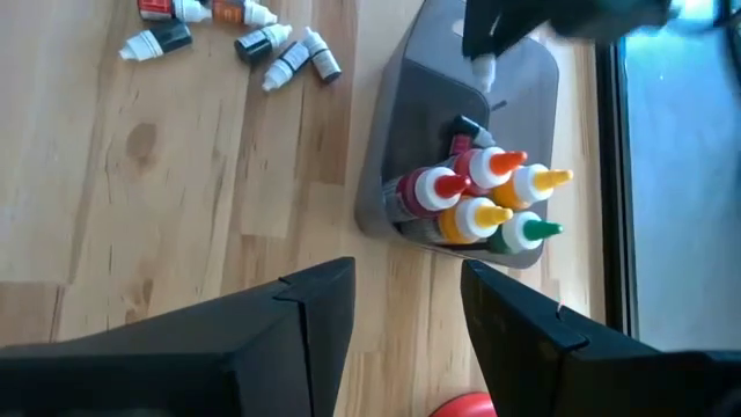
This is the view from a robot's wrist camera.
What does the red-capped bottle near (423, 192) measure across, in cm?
3.3 cm
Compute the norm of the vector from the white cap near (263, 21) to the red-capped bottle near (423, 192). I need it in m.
0.194 m
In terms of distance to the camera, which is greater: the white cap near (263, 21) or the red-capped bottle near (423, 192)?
the white cap
